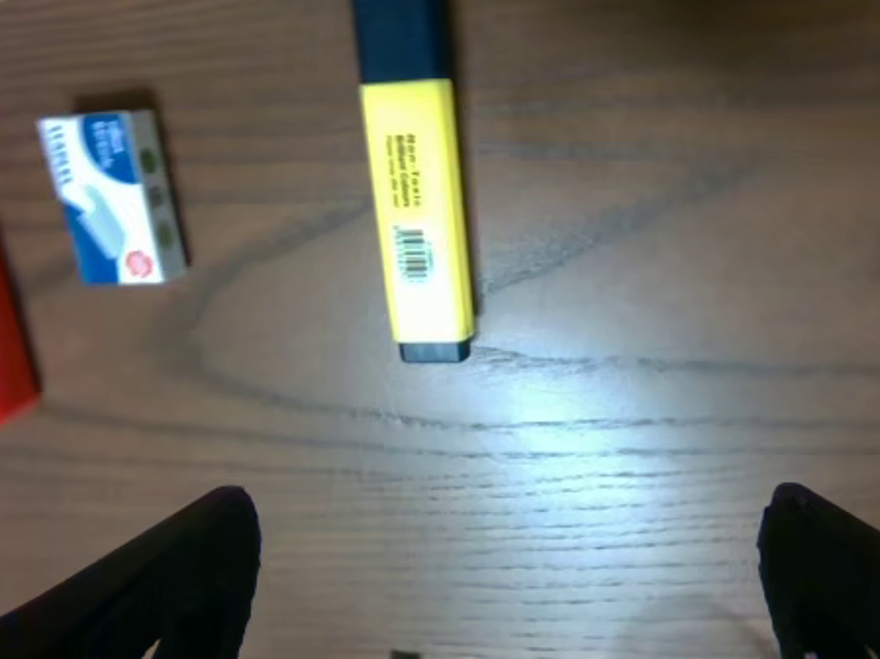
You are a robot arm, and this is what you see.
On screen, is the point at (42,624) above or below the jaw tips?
Below.
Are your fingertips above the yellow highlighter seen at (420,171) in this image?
No.
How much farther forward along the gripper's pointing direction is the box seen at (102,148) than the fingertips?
113 millimeters.
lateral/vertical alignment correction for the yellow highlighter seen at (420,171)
Left by 23 millimeters, up by 32 millimeters.
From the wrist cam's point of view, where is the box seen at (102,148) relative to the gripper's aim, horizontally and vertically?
Left by 118 millimeters, up by 36 millimeters.
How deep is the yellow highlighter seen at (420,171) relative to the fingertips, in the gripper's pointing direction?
101 millimeters.
